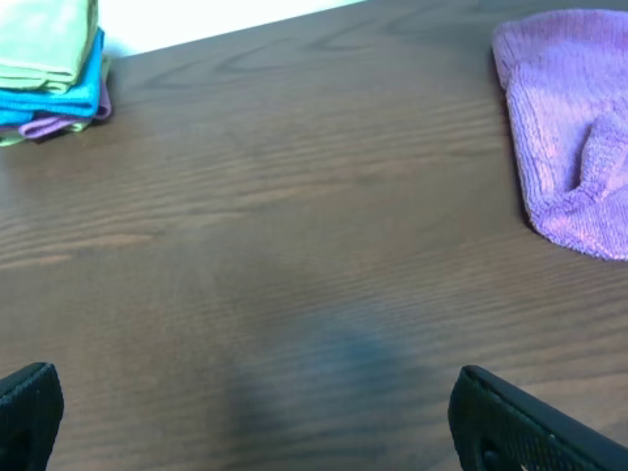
Question: How far left or right, up or down, and forward or back must the fingertips move to reach the cloth located at column 26, row 54 in cm?
Answer: 20.5 centimetres to the left, then 5.2 centimetres up, then 34.4 centimetres forward.

